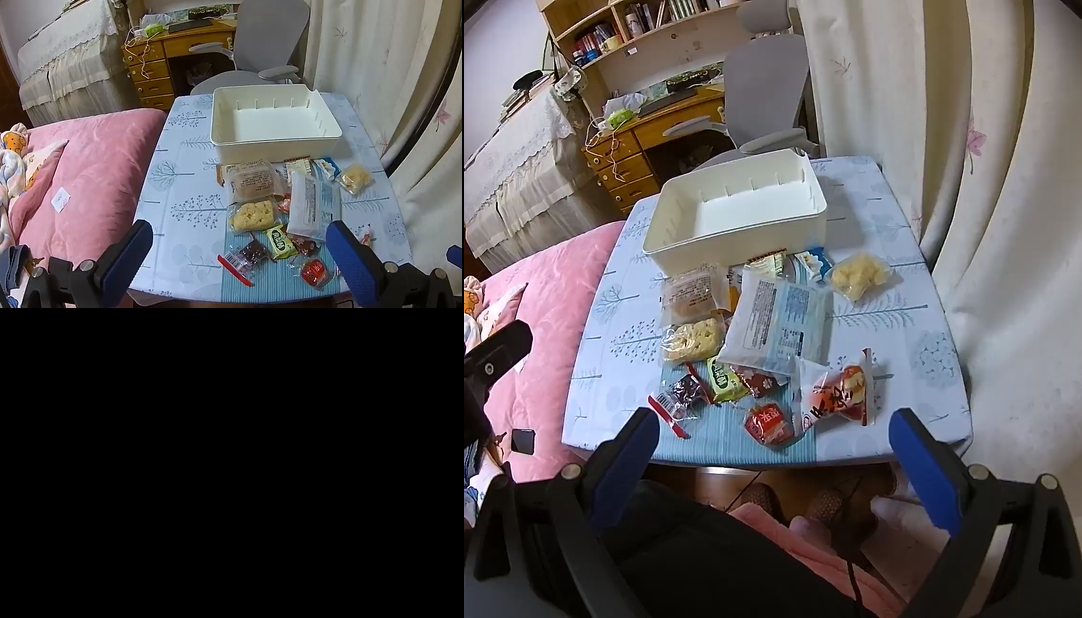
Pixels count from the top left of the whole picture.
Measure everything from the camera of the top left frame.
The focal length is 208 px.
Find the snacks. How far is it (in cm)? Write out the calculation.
Pixel: (272, 204)
Edges: (229, 219), (276, 213)
Size in pixels = √((276 - 229)² + (219 - 213)²) = 47 px
Real size ≈ 9.7 cm
Depth = focal length × real size / size in pixels = 208 × 9.7 / 47 = 42.9 cm
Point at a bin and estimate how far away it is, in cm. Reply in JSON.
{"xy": [272, 120], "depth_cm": 61.8}
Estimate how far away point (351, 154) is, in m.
0.520
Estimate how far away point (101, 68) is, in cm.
118.8
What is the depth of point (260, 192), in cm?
41.4
